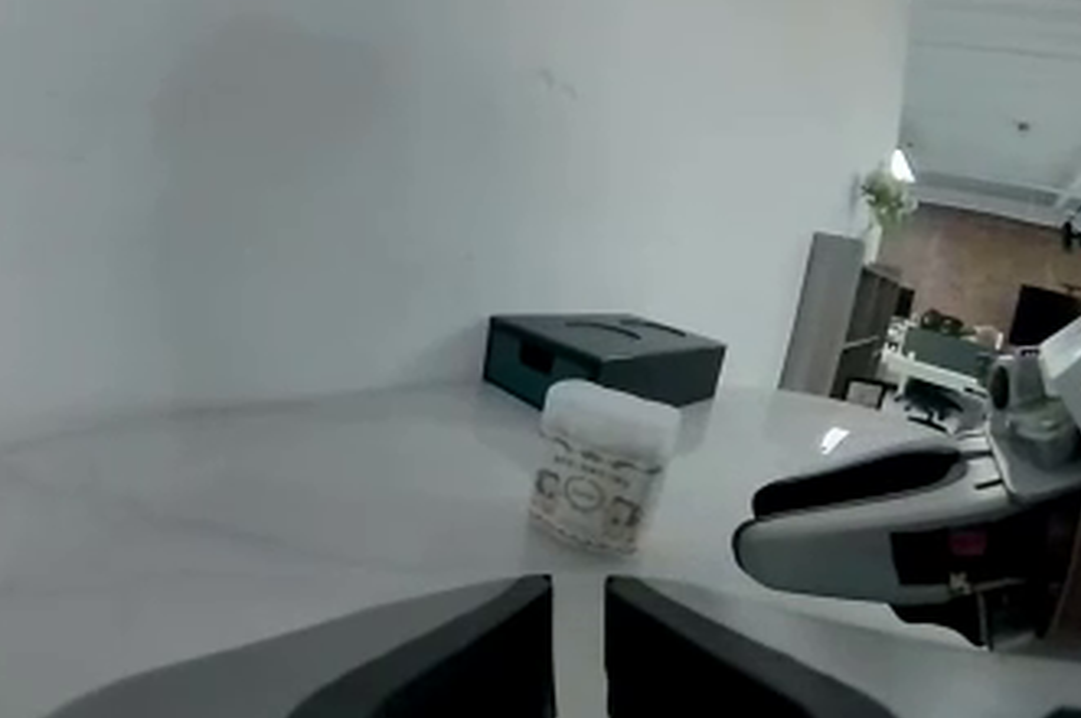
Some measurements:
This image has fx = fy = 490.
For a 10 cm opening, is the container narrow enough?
Yes.
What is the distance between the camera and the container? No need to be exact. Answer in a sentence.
I'd estimate 24 cm.
